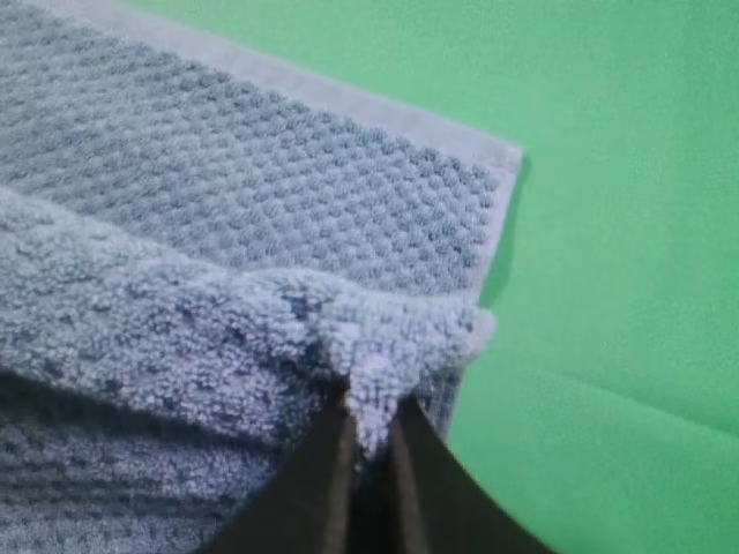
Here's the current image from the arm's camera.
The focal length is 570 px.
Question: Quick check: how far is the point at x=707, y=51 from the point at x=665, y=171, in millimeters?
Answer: Around 70 mm.

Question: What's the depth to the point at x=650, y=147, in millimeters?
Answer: I'd say 259 mm.

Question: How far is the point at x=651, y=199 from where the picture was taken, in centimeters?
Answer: Depth: 25.2 cm.

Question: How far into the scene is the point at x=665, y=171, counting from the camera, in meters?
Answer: 0.257 m or so.

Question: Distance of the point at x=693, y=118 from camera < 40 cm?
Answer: Yes.

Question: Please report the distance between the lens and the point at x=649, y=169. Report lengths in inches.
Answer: Around 10.1 in.

